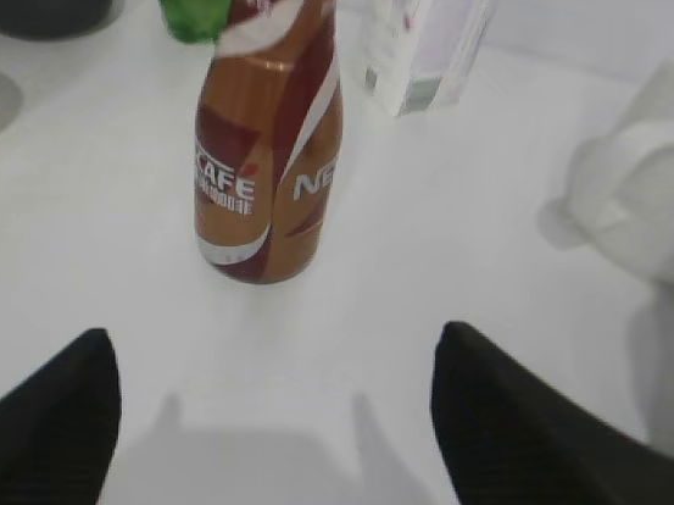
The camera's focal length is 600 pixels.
Would a 0.063 m advance of the TCP along its approach vector fall short of the handle? Write 1 for yes and 0 for no. -> 1
Would a 0.2 m advance of the TCP along its approach vector fall short of the black cup? Write 1 for yes and 0 for no. -> 1
Would a 0.06 m advance of the TCP along its approach vector fall short of the bottle at pixel (268,128)? Write 1 for yes and 0 for no. -> 1
If the end effector should aim straight at the black cup, what in-plane move is needed? [m] -> left by 0.142 / up by 0.056
Based on the wrist camera, what up or down move of the end effector aligns it with the bottle at pixel (268,128)? [m] -> up by 0.028
need to line up on the handle, how much each way
[m] -> right by 0.144 / up by 0.001
